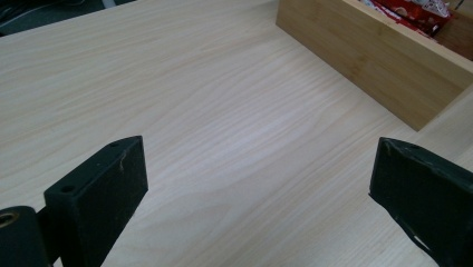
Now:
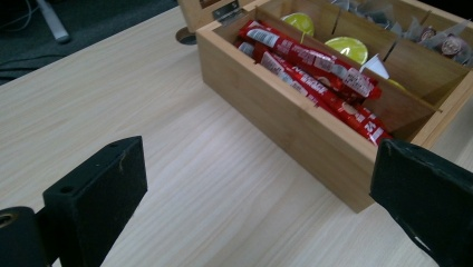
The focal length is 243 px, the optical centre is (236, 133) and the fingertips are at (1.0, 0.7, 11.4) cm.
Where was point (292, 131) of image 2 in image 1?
[366, 53]
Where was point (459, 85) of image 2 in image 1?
out of view
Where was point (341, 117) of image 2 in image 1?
[421, 33]
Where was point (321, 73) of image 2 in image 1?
[400, 3]
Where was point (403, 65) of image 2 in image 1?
out of view
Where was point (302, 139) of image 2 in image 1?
[375, 59]
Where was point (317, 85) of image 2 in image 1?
[394, 13]
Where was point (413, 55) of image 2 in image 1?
out of view
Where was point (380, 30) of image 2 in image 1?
out of view
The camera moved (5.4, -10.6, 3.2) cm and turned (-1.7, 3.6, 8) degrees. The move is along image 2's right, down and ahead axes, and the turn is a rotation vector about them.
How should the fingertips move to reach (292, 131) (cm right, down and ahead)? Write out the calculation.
Match in image 1: (366, 53)
Lens distortion: small
Without the rotation = (366, 53) rotated by (1.7, -3.6, -8) degrees = (336, 31)
Shift in y = 31 - 131 = -100 px
Pixels from centre = 31 - 133 = -102 px
Depth = (focal length * move down - pixels from centre * move ahead) / shift = (243 * (-10.6) - (-102) * 3.2) / (-100) = (-2575.8 - (-326.4)) / (-100) = -2249.4 / (-100) = 22.5 cm
Right of the camera = (x - centre x) * depth / focal length = (292 - 236) * 22.5 / 243 = 5.2 cm
Down from the camera = (y - centre y) * depth / focal length = (131 - 133) * 22.5 / 243 = -0.2 cm
Offset = (right, down, depth) - fingertips = (5.2, -0.2, 22.5) - (1.0, 0.7, 11.4) = (4.2, -0.9, 11.1) cm
Would closing now pinch that exact spot? no
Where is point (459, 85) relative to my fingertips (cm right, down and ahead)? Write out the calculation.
Match in image 1: out of view, so can't triangulate
Estimated depth ~ 20.7 cm
Right of the camera ~ 19.1 cm
Down from the camera ~ -4.2 cm
Offset = (right, down, depth) - fingertips = (19.1, -4.2, 20.7) - (1.0, 0.7, 11.4) = (18.1, -4.9, 9.3) cm
Would closing now pinch that exact spot? no
